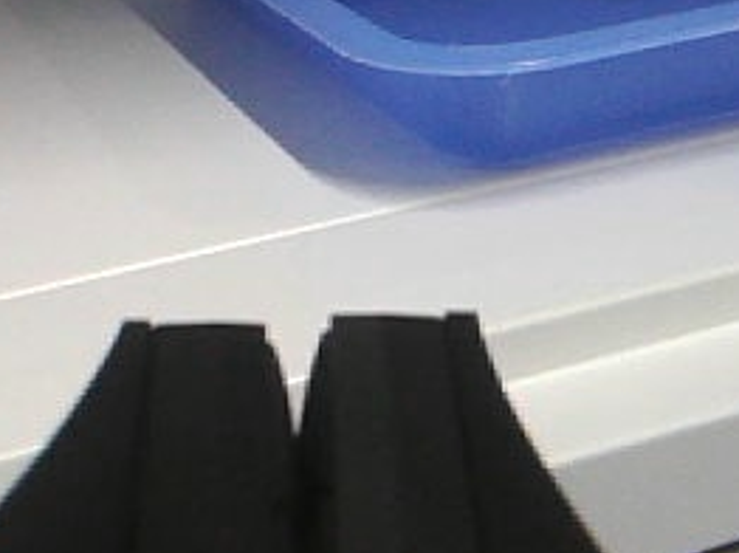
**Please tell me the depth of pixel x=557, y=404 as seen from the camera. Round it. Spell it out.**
Twenty-four centimetres

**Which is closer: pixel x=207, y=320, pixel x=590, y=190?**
Pixel x=207, y=320

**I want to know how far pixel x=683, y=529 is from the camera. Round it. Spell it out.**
Twenty-three centimetres

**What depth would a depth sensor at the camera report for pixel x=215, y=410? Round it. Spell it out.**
Ten centimetres

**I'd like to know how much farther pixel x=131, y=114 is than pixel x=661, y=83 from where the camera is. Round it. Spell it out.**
Six centimetres

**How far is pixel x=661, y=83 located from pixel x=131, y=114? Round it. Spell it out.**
Fourteen centimetres

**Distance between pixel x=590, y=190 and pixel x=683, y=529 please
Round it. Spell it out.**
Nine centimetres

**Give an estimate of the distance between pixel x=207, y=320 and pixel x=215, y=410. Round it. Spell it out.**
Sixteen centimetres

